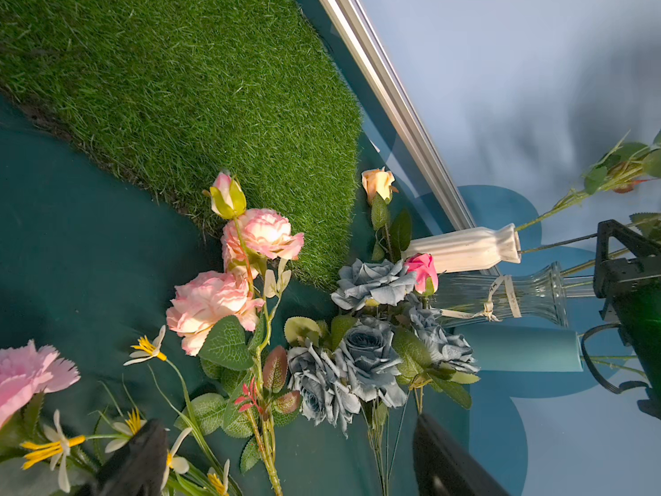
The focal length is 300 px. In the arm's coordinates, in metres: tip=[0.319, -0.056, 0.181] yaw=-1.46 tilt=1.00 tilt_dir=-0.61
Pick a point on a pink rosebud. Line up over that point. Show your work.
Pink rosebud: pixel (213, 297)
Spot straight below the gripper: (122, 367)
Error right in the image ≈ 0.044 m
Error up in the image ≈ 0.043 m
Image right, in the arm's axes = (cos(yaw), sin(yaw)) = (cos(-1.46), sin(-1.46)) = (0.111, -0.994)
Image up, in the arm's axes = (-sin(yaw), cos(yaw)) = (0.994, 0.111)
Move = error right × image right + error up × image up = 0.044 × (0.111, -0.994) + 0.043 × (0.994, 0.111) = (0.048, -0.039) m
Target = tip + move = (0.319, -0.056) + (0.048, -0.039) = (0.367, -0.095) m
Distance to move = √(0.048² + (-0.039)²) = 0.062 m
Lined up before moving (within 0.02 m)? 0.062 ≥ 0.02, so no
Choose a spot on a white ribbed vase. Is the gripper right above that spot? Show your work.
White ribbed vase: pixel (472, 249)
Spot straight below the gripper: (122, 367)
Error right in the image ≈ 0.389 m
Error up in the image ≈ 0.117 m
Image right, in the arm's axes = (cos(yaw), sin(yaw)) = (cos(-1.46), sin(-1.46)) = (0.111, -0.994)
Image up, in the arm's axes = (-sin(yaw), cos(yaw)) = (0.994, 0.111)
Move = error right × image right + error up × image up = 0.389 × (0.111, -0.994) + 0.117 × (0.994, 0.111) = (0.159, -0.374) m
Target = tip + move = (0.319, -0.056) + (0.159, -0.374) = (0.478, -0.430) m
Distance to move = √(0.159² + (-0.374)²) = 0.406 m
Lined up (within 0.02 m)? 0.406 ≥ 0.02, so no
